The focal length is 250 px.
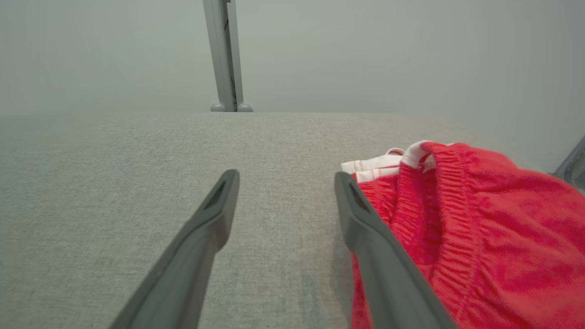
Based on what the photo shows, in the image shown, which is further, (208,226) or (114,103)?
(114,103)

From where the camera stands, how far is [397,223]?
0.430 ft

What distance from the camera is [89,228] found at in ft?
0.569

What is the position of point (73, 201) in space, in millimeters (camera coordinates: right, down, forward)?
(-180, 30, 194)

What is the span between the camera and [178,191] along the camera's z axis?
8.11 inches

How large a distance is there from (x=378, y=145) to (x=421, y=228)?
6.49 inches

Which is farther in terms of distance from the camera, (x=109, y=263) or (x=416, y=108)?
(x=416, y=108)

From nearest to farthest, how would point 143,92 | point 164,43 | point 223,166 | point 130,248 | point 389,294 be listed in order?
point 389,294, point 130,248, point 223,166, point 164,43, point 143,92

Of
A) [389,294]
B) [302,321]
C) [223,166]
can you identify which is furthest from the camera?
[223,166]

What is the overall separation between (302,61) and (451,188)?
1.679 feet

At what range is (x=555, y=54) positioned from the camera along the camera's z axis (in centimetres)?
53.4

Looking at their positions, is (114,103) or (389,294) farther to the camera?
(114,103)

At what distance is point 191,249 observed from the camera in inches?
2.72

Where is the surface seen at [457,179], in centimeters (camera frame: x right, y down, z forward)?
(8.8, 0.8, 12.9)

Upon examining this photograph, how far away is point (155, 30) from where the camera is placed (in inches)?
20.53

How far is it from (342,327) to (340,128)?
0.230m

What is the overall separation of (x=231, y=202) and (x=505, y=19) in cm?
70.3

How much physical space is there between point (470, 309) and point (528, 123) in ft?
2.642

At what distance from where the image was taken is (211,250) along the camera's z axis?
75mm

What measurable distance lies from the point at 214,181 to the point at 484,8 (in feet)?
2.096

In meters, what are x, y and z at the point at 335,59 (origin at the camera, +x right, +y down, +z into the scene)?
(0.099, -0.242, 0.564)

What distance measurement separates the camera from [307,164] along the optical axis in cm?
24.3

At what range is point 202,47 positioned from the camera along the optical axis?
1.794ft
